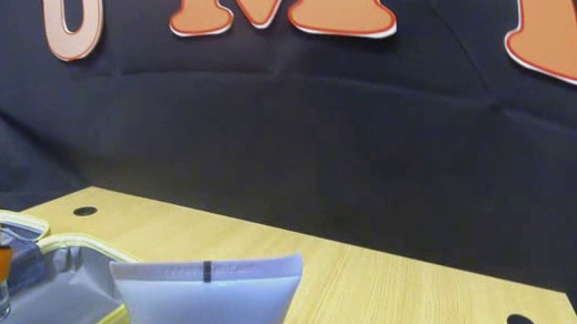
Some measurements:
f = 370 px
How far back from the lens is point (230, 134), in cm? Round it. 62 cm
Let me know the depth of point (35, 144). Give it in cm. Round it. 82 cm
What's the depth of point (298, 103) in this frame, in cm? Round it. 55 cm
